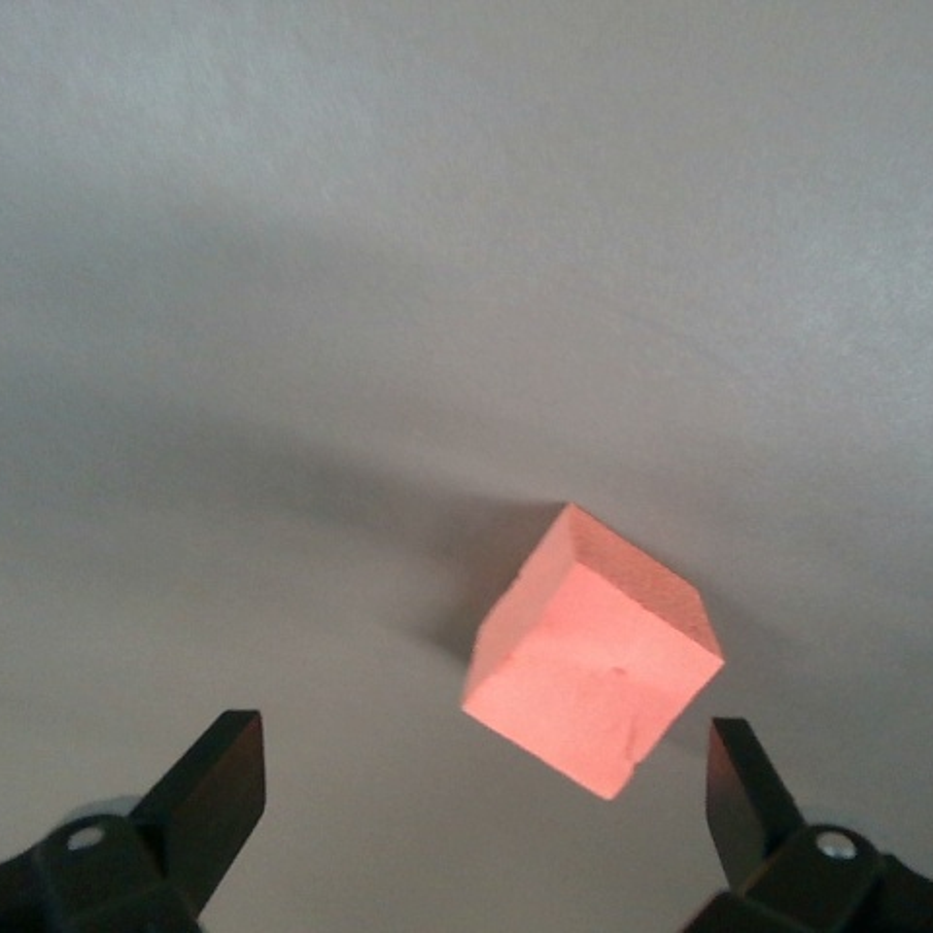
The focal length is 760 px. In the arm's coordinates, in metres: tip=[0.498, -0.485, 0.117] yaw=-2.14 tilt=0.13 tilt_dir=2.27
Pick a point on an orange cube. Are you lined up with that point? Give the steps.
Orange cube: pixel (591, 652)
Spot straight below the gripper: (512, 616)
Offset right in the picture ≈ 0.025 m
Offset up in the picture ≈ -0.006 m
Picture right, in the arm's axes = (cos(yaw), sin(yaw)) = (cos(-2.14), sin(-2.14)) = (-0.539, -0.842)
Picture up, in the arm's axes = (-sin(yaw), cos(yaw)) = (0.842, -0.539)
Move = offset right · picture right + offset up · picture up = 0.025 · (-0.539, -0.842) + (-0.006) · (0.842, -0.539) = (-0.019, -0.018) m
New position = tip + move = (0.498, -0.485) + (-0.019, -0.018) = (0.479, -0.503) m
Length of the move = √((-0.019)² + (-0.018)²) = 0.026 m
Lined up (within 0.02 m)? 0.026 ≥ 0.02, so no
